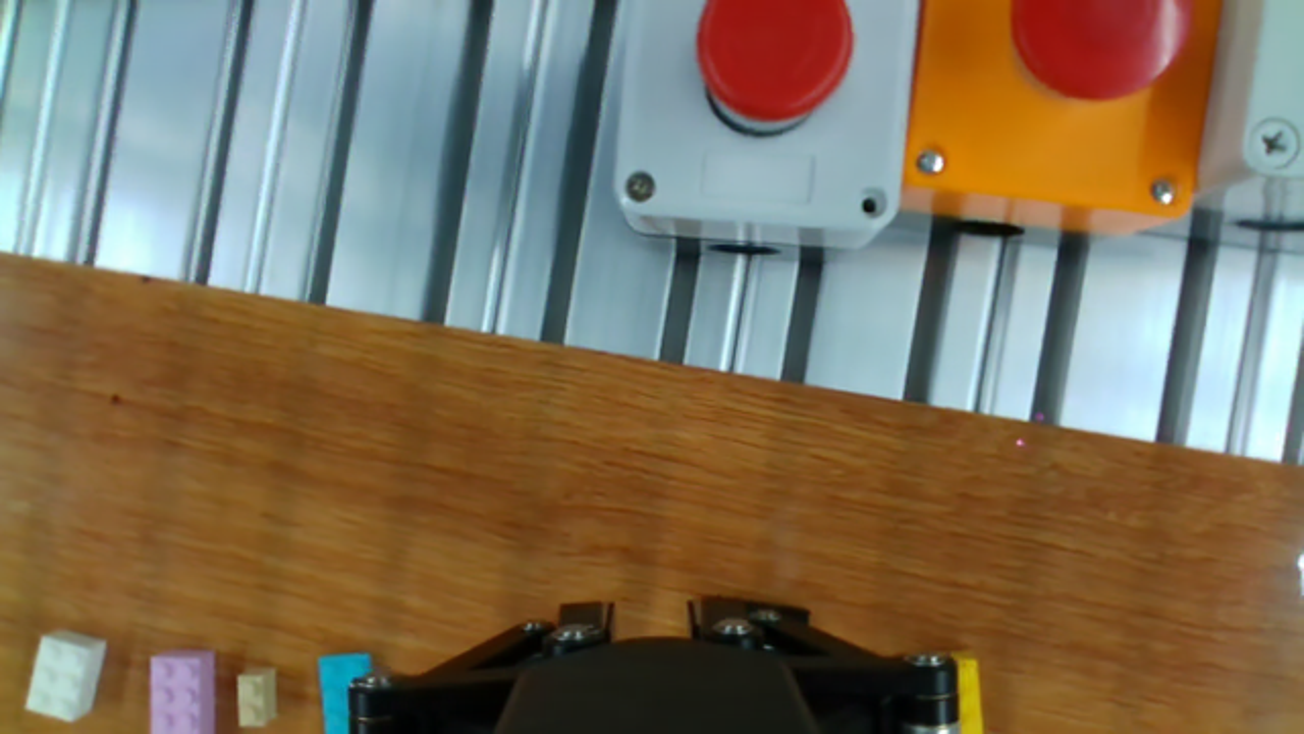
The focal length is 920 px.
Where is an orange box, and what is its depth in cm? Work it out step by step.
Pixel: (1062, 162)
Edge pixels: (912, 91), (1202, 121)
Size in pixels = √((1202 - 912)² + (121 - 91)²) = 292 px
Actual size ≈ 7.2 cm
Depth = focal length · actual size / size in pixels = 920 · 7.2 / 292 = 22.7 cm
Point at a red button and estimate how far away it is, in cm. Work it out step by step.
Pixel: (1097, 43)
Edge pixels: (1019, 49), (1180, 49)
Size in pixels = 1180 - 1019 = 161 px
Actual size ≈ 3.6 cm
Depth = focal length · actual size / size in pixels = 920 · 3.6 / 161 = 20.6 cm
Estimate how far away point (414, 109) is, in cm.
30.5
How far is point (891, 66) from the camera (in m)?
0.229
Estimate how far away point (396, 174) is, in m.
0.305
